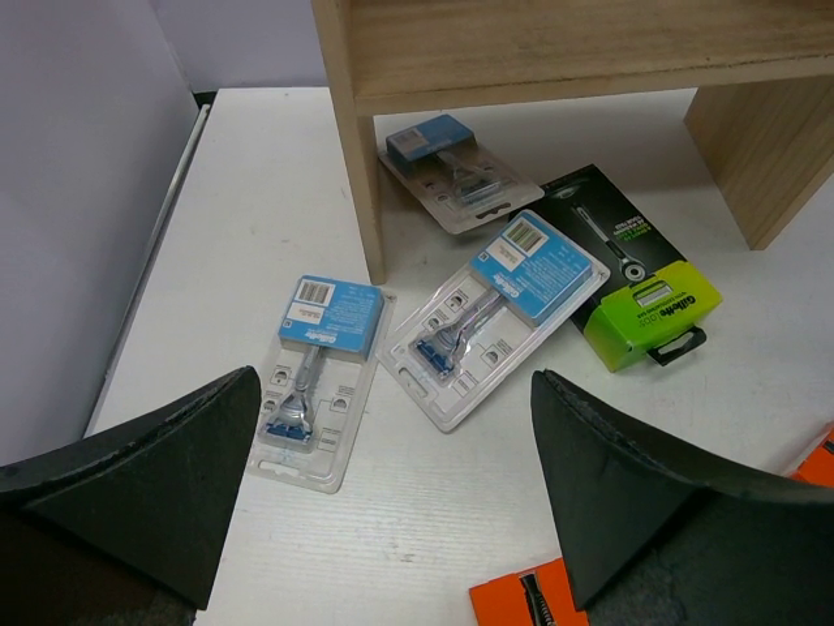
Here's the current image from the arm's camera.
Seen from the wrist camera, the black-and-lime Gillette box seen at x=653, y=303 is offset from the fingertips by 20 cm right.
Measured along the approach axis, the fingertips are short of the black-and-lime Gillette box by 20 cm.
